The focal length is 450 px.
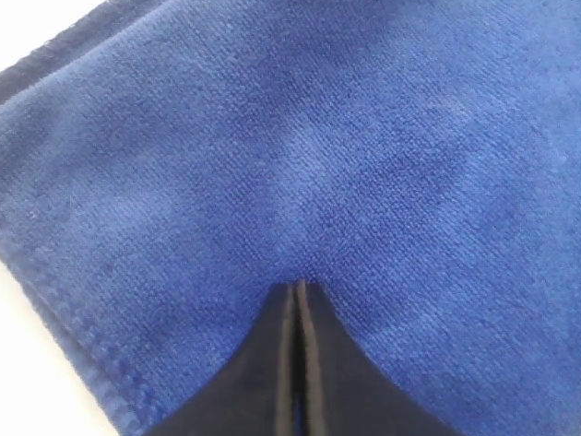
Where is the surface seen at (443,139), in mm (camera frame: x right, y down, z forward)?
(43, -22, 128)

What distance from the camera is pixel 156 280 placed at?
0.13 meters

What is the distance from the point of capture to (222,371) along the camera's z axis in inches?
3.08

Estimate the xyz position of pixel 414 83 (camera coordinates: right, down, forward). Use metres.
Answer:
(0.036, -0.040, 0.132)

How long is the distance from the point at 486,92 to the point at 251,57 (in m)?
0.07

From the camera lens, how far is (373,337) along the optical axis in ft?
0.40

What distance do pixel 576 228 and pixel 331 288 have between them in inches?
2.77

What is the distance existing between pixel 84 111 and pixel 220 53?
0.04m

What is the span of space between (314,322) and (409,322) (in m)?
0.04

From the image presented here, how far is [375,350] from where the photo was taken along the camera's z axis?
119 mm

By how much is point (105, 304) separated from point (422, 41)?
0.12m

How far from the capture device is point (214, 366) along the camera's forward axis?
0.12m

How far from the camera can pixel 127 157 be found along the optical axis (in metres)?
0.14

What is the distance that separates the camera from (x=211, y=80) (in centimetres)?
13.6

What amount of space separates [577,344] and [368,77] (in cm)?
9.2

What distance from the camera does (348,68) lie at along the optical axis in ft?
0.44

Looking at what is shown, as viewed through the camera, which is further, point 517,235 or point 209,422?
point 517,235

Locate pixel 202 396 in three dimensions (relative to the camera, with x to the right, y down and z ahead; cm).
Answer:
(-1.3, 2.7, 7.1)

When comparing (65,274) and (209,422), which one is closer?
(209,422)

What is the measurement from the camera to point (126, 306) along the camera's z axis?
0.411 feet
